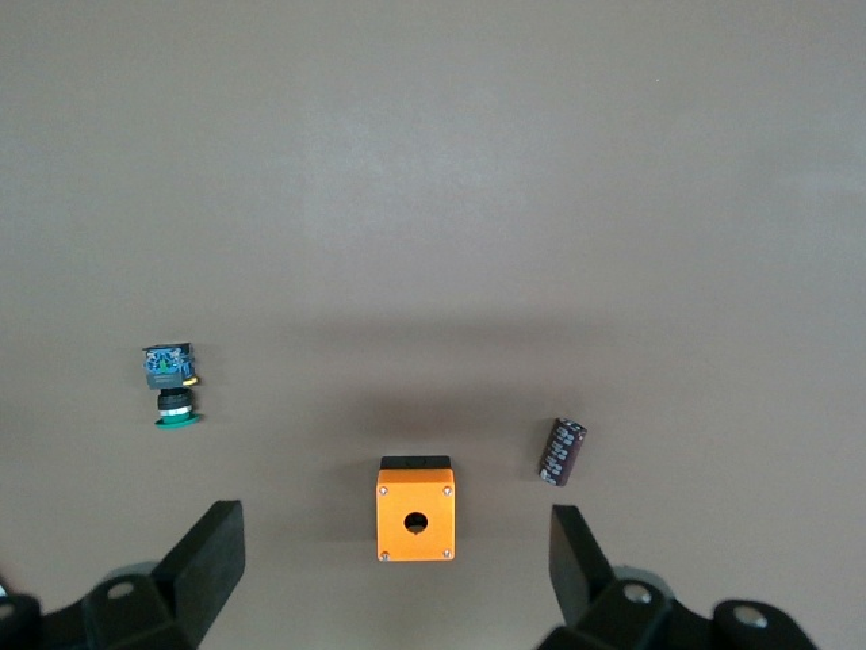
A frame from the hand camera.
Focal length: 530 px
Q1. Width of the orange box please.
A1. 7.2 cm

